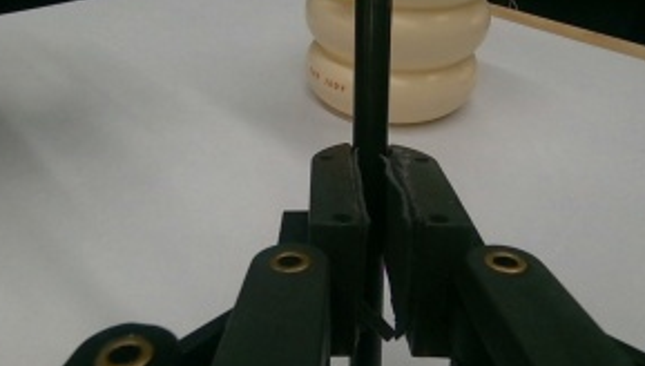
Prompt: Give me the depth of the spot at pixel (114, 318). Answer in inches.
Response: About 6.5 inches

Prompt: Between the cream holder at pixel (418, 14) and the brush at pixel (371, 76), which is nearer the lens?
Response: The brush

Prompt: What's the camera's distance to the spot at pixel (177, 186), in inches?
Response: About 8.7 inches

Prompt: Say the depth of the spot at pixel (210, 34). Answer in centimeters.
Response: About 36.6 centimeters

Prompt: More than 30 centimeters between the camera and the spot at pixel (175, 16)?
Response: Yep

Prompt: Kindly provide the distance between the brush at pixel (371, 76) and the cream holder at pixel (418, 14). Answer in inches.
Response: About 6.3 inches

